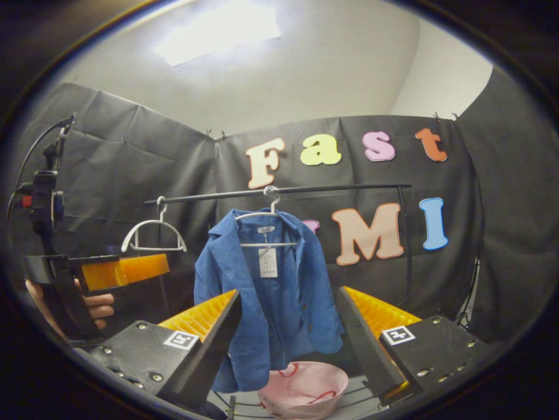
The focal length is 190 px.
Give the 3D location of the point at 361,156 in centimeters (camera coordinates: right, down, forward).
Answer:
(46.1, -35.1, 94.3)

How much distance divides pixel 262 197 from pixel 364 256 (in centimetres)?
65.2

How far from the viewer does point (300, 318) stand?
0.527 m

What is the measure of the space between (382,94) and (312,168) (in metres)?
2.103

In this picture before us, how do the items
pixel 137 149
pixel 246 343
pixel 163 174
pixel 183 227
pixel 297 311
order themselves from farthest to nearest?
pixel 183 227 → pixel 163 174 → pixel 137 149 → pixel 297 311 → pixel 246 343

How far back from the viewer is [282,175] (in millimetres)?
1026

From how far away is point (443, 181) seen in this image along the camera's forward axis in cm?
75.2

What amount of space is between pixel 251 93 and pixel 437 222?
2269 mm

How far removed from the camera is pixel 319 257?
0.566 meters

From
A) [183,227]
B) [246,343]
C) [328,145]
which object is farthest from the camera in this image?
[328,145]

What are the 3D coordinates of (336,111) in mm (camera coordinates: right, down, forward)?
(642, -1282, 1781)

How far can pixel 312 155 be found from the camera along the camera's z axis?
3.334ft

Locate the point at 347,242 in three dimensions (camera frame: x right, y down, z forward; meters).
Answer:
(0.328, 0.176, 0.844)

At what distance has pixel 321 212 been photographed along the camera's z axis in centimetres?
91.4

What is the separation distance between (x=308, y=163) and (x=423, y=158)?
71.9cm

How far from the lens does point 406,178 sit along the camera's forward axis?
2.733ft

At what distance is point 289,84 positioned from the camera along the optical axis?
5.573 ft

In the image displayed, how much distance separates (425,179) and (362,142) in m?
0.455

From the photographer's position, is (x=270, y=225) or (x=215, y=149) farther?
(x=215, y=149)

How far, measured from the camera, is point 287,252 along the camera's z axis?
1.845ft

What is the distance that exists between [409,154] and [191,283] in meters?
1.477

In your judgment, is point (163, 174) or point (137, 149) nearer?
point (137, 149)

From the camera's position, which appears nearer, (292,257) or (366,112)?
(292,257)
